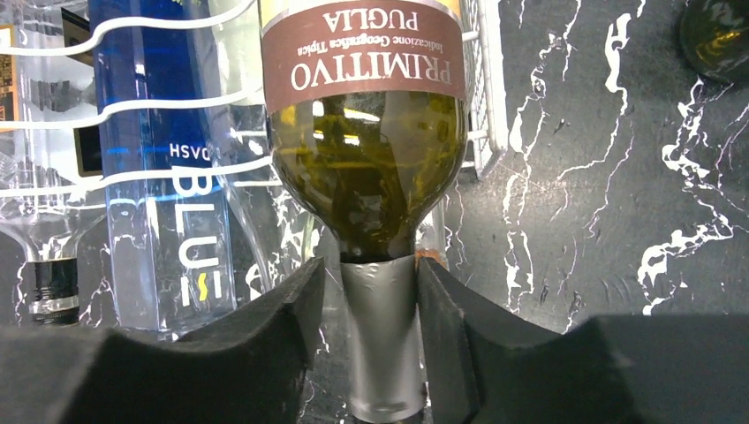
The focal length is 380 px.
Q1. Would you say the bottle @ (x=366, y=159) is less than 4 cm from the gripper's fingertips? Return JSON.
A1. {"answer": false}

